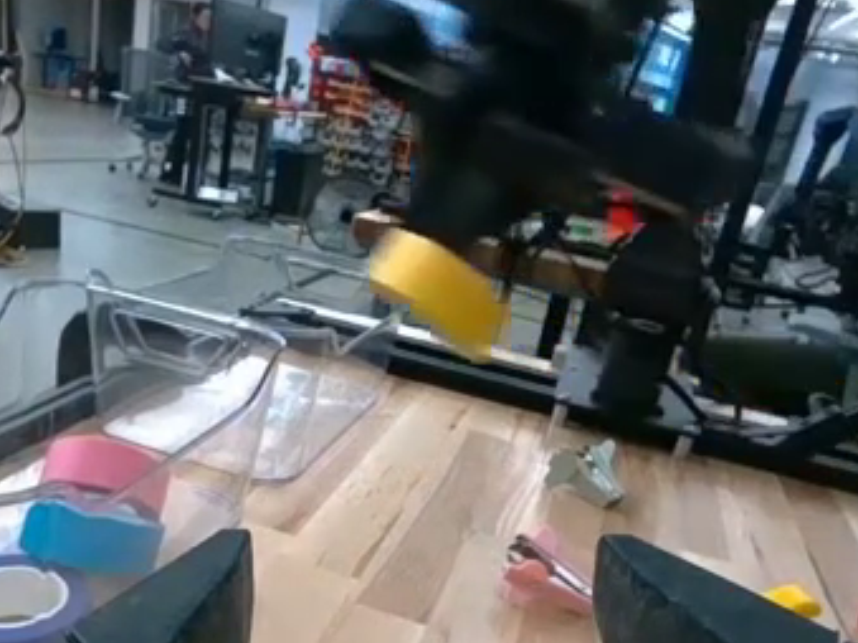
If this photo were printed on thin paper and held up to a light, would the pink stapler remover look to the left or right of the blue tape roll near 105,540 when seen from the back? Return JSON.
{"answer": "left"}
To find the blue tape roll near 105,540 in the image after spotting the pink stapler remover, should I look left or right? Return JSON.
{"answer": "left"}
